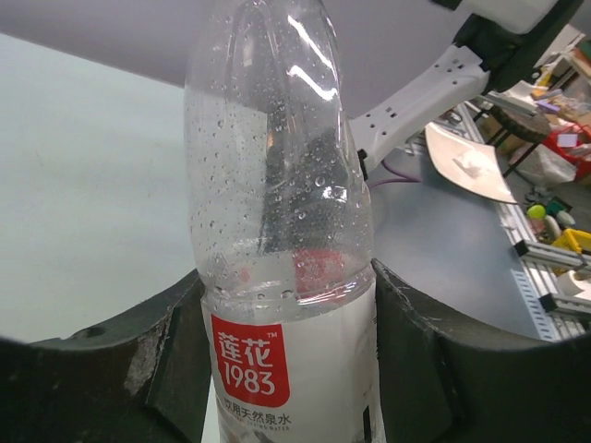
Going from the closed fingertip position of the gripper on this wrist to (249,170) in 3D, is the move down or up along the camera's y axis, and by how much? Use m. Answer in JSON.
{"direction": "up", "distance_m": 0.034}

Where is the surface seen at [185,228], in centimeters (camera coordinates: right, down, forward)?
(-15.6, 0.6, 49.4)

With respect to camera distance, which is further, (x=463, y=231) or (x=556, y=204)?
(x=556, y=204)

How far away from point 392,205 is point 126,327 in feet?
2.10

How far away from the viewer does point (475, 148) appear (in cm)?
90.7

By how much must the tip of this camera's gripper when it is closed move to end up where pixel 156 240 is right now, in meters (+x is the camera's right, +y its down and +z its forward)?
(-0.183, 0.003, 0.317)

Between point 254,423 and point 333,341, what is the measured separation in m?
0.04

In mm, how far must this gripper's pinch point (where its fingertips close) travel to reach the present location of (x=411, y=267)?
489

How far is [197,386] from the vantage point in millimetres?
111

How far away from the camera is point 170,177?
53.8 centimetres

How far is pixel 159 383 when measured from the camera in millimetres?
81

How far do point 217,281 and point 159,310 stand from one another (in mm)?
24

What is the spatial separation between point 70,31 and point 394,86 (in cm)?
63.7

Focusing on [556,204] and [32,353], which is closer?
[32,353]

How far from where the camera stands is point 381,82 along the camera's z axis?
753 millimetres

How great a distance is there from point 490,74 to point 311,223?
1.468 feet

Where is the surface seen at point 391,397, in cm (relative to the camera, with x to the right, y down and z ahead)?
(2.8, 5.3, 10.9)

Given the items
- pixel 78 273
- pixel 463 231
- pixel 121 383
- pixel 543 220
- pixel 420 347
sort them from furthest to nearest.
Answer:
pixel 543 220, pixel 463 231, pixel 78 273, pixel 420 347, pixel 121 383

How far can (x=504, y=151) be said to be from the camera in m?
2.75

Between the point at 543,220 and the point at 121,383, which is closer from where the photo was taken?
the point at 121,383

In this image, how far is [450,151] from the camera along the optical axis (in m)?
0.86

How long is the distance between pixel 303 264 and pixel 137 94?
0.63 m

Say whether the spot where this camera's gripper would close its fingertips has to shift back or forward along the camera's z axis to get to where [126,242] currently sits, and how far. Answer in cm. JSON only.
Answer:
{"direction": "forward", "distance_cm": 30.1}

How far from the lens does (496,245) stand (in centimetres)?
72.5

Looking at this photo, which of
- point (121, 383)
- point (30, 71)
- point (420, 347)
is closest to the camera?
point (121, 383)

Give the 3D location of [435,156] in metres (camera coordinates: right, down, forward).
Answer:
(0.308, -0.153, 0.811)

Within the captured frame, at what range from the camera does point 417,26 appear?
0.67m
